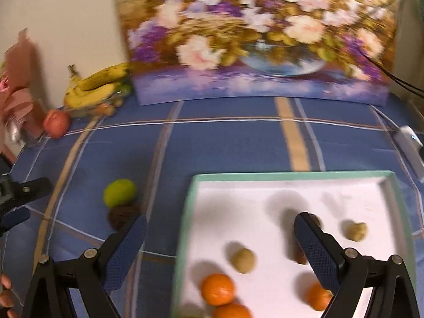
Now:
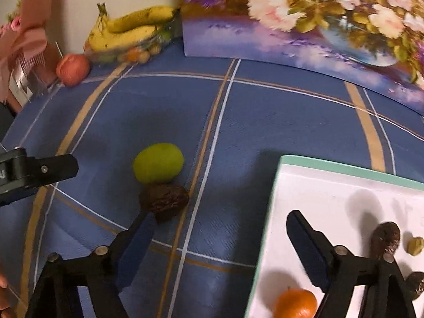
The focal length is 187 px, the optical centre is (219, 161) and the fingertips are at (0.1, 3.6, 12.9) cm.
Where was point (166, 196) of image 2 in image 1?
[125, 215]
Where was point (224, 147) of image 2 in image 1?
[167, 174]
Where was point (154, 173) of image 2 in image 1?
[116, 199]
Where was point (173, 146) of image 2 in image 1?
[128, 180]
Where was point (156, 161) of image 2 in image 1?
[117, 191]
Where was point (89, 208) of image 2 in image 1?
[77, 229]
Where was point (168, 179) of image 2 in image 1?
[126, 203]
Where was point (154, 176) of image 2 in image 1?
[116, 202]
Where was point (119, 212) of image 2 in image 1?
[97, 229]
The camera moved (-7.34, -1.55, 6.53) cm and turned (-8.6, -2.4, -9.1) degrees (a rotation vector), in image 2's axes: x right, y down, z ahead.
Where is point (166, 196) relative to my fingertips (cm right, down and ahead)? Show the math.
In image 1: (125, 215)
Lens distortion: too large to triangulate
Depth by eye ≈ 15.0 cm
Right of the camera ≈ -4.4 cm
Down from the camera ≈ 3.0 cm
Offset = (right, down, depth) − fingertips = (-4.4, 3.0, 15.0) − (0.1, 3.6, 12.9) = (-4.5, -0.6, 2.1) cm
Would closing now pinch that exact spot? no
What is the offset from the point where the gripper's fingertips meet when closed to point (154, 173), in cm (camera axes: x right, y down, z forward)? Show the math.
In image 1: (116, 199)
Lens distortion: too large to triangulate
Depth by eye ≈ 15.9 cm
Right of the camera ≈ -5.8 cm
Down from the camera ≈ 1.0 cm
Offset = (right, down, depth) − fingertips = (-5.8, 1.0, 15.9) − (0.1, 3.6, 12.9) = (-5.9, -2.6, 3.0) cm
Would closing now pinch that exact spot? no
